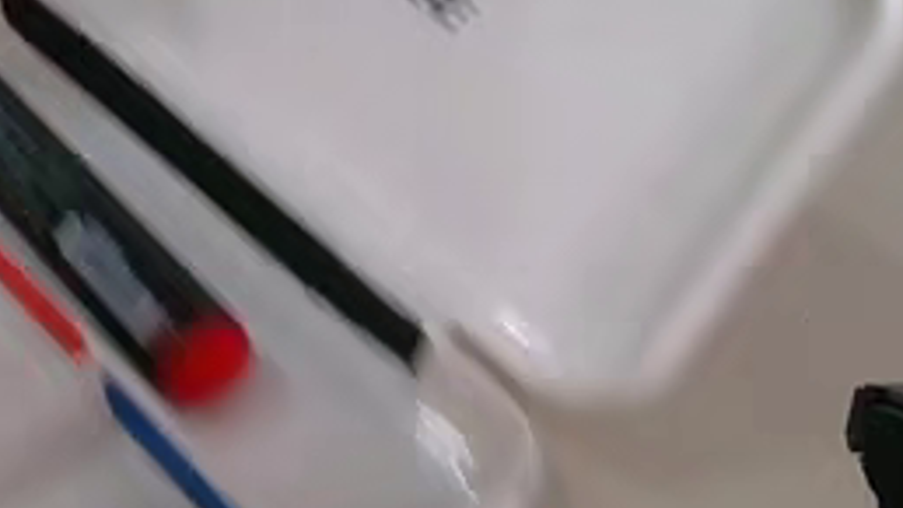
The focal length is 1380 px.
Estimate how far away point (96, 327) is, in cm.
24.4
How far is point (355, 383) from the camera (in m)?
0.245
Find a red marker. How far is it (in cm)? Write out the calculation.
Position in the image: (138, 289)
Opposite edges: (14, 222), (80, 158)
Size in the image = √((80 − 14)² + (222 − 158)²) = 92 px
True size ≈ 1.7 cm
Depth = focal length × true size ÷ size in the image = 1380 × 1.7 ÷ 92 = 25.5 cm
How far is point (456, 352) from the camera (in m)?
0.244
